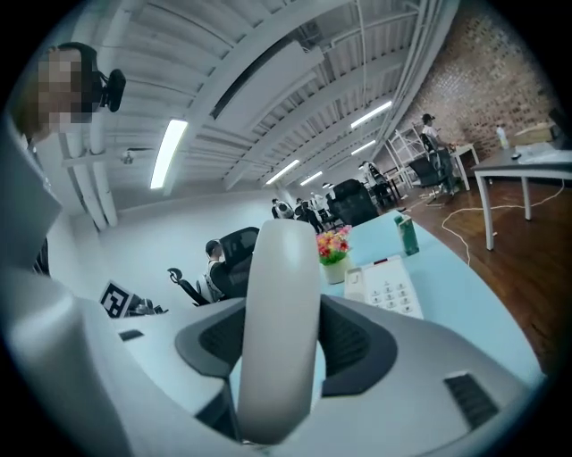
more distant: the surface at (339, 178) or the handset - The surface at (339, 178).
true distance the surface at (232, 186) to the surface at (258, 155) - 4 ft.
